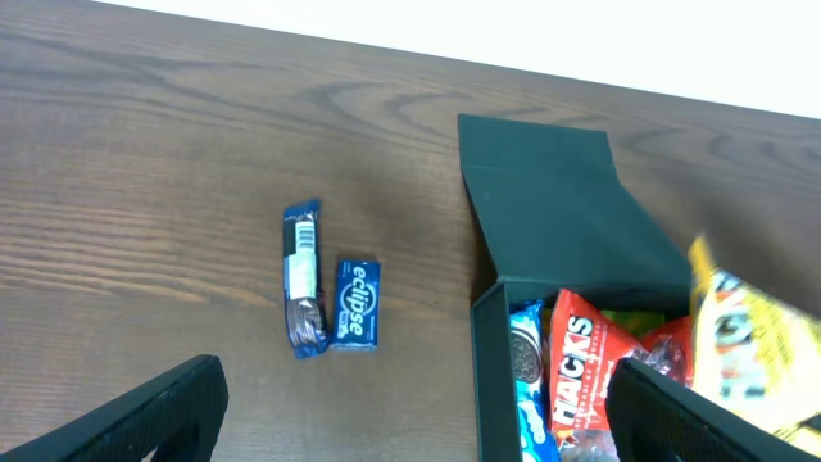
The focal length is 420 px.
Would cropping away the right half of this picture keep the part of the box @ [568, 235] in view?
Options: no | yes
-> no
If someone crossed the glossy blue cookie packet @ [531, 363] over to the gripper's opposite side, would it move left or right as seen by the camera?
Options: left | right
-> left
